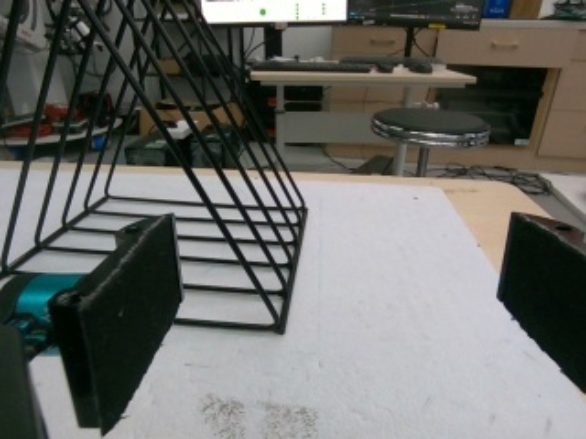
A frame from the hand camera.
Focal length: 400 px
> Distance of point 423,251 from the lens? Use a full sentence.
Looking through the camera, point 423,251 is about 0.30 m away.
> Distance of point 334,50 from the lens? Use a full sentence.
Looking through the camera, point 334,50 is about 2.32 m away.
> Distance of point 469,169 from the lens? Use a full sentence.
Looking through the camera, point 469,169 is about 2.42 m away.
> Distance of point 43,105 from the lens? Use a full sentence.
Looking through the camera, point 43,105 is about 0.22 m away.
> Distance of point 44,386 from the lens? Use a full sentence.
Looking through the camera, point 44,386 is about 0.18 m away.
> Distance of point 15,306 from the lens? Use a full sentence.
Looking through the camera, point 15,306 is about 0.07 m away.
